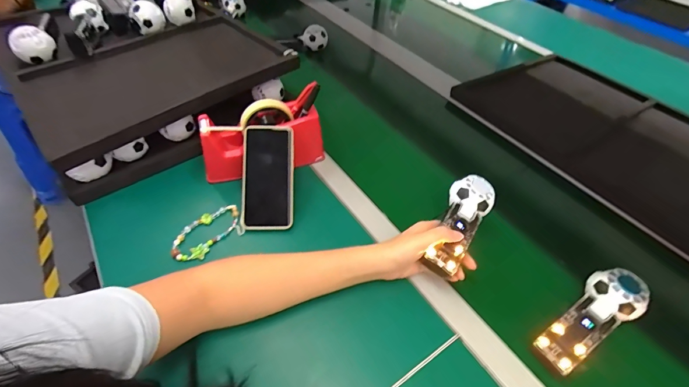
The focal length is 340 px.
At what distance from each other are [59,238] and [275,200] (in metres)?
1.531

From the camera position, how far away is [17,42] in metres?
0.596

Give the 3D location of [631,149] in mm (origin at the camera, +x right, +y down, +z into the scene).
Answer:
(622, -96, 734)

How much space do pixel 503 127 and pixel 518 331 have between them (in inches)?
18.84

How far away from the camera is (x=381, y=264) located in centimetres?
43.0

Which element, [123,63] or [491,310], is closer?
[491,310]

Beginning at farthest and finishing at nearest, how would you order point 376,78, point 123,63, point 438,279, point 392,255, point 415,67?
1. point 415,67
2. point 376,78
3. point 123,63
4. point 438,279
5. point 392,255

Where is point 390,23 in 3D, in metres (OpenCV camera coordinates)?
(0.224, -0.830, 1.651)

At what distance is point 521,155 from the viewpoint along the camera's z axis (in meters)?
0.805

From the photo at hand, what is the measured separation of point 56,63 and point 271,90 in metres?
0.389

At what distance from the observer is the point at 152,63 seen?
70.7cm

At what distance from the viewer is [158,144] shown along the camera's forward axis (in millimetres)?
590

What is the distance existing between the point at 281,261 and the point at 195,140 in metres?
0.332

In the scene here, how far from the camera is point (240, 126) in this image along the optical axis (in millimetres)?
552

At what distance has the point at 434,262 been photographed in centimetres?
42.4

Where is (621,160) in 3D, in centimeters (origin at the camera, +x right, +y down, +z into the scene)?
(59.4, -7.1, 72.5)

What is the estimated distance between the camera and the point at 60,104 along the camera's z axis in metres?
0.646

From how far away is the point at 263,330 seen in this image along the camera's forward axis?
0.412 meters

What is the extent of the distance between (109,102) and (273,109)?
41.6 centimetres

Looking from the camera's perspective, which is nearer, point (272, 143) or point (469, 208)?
point (469, 208)

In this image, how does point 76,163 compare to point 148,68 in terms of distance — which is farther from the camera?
point 148,68

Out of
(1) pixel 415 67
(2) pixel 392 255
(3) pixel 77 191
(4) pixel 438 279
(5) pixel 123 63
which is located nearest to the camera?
(2) pixel 392 255

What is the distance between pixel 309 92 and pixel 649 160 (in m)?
0.725
